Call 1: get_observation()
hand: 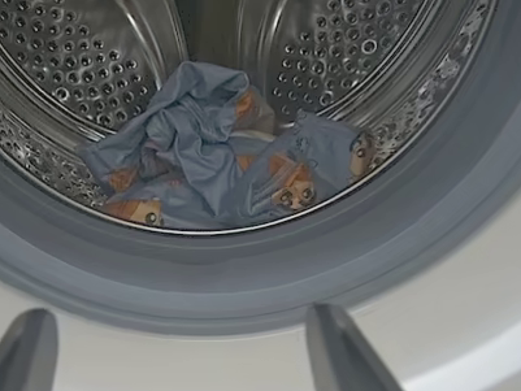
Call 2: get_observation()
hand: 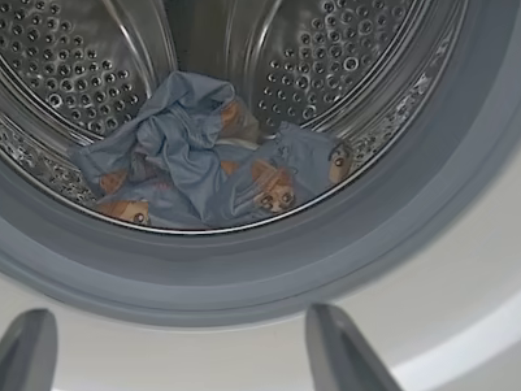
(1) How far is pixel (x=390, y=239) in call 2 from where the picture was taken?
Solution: 34.1 centimeters
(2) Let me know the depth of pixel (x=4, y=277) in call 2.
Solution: 33.2 centimeters
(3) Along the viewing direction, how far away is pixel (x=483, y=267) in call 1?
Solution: 32.9 centimeters
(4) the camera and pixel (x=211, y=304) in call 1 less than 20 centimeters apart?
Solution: no
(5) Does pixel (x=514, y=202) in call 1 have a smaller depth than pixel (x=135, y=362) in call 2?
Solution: yes
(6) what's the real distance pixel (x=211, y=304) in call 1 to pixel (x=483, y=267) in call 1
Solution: 13.5 centimeters
